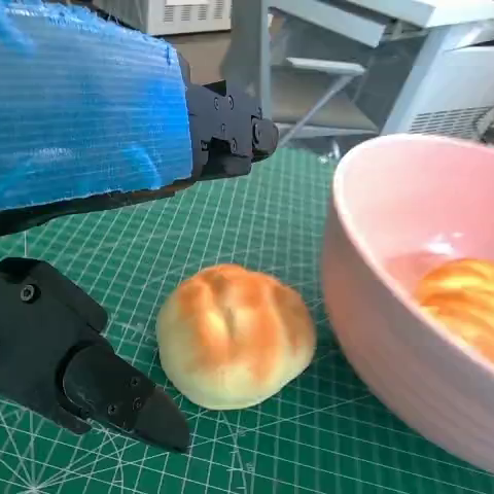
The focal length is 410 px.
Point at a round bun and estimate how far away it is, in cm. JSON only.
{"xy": [236, 333], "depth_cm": 17.6}
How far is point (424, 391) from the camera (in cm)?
14.1
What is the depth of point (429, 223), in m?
0.267
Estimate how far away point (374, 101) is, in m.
1.410
